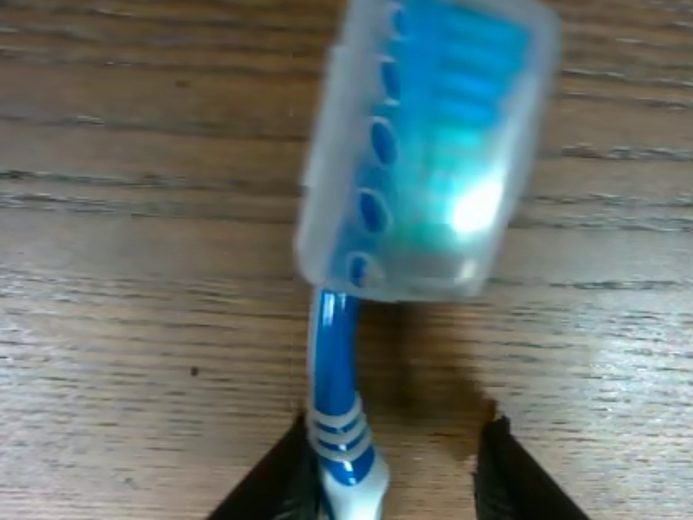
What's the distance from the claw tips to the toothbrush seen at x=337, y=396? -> 2 cm
